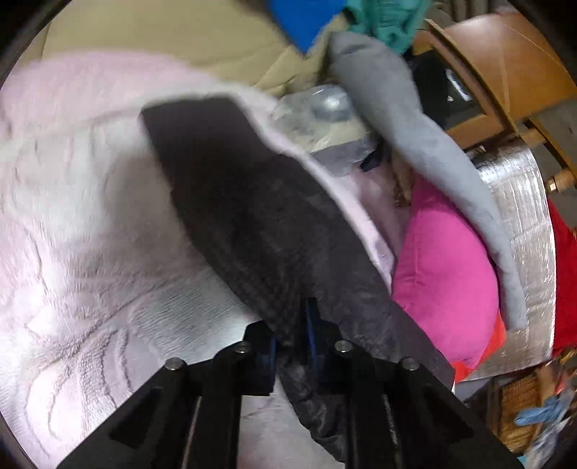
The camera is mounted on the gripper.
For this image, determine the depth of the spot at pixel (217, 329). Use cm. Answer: Its depth is about 10 cm.
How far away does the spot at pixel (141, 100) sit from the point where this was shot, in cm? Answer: Approximately 10 cm.
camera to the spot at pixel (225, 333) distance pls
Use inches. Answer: Estimated at 4 in.
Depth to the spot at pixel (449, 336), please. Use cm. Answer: 20 cm.
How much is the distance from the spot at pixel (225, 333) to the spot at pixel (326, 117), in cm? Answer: Roughly 24 cm in a straight line.
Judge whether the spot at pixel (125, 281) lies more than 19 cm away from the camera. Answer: No.
